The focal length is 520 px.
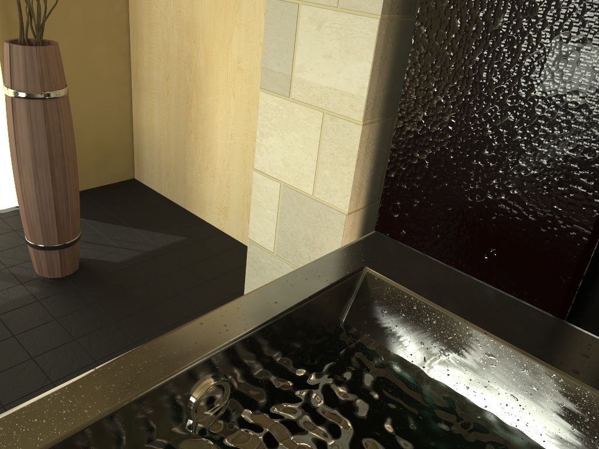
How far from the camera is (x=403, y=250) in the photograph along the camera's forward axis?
1.26 meters

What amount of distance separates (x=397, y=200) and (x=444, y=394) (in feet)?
2.36

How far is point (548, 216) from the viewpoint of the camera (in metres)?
1.30

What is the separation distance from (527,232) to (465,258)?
0.20 m

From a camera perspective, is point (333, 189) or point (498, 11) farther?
point (333, 189)

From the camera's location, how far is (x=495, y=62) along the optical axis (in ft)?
4.25

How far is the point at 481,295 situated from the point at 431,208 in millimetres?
452

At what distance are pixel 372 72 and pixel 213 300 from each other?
3.97 feet

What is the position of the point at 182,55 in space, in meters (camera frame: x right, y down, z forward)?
(-0.59, -0.81, 2.63)

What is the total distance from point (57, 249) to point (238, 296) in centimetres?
79

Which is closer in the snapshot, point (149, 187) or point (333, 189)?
point (333, 189)

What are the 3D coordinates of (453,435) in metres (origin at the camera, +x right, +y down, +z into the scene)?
(0.27, 0.39, 0.91)

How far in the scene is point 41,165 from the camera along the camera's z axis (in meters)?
2.00

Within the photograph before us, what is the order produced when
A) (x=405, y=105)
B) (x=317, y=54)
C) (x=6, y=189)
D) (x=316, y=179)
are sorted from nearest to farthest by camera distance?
(x=405, y=105), (x=317, y=54), (x=316, y=179), (x=6, y=189)

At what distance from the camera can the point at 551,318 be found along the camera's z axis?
1.07 metres

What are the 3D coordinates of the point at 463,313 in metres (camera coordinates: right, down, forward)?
(0.33, 0.20, 1.05)

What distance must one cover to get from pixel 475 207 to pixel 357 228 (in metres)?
0.49

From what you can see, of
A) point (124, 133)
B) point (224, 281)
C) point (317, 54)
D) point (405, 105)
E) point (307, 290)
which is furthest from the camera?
point (124, 133)

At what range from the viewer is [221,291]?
7.56ft

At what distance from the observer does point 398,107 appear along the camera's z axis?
1712 millimetres

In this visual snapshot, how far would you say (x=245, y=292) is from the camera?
7.36 ft

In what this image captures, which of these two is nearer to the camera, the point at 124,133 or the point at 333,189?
the point at 333,189

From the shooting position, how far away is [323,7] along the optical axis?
1.58m
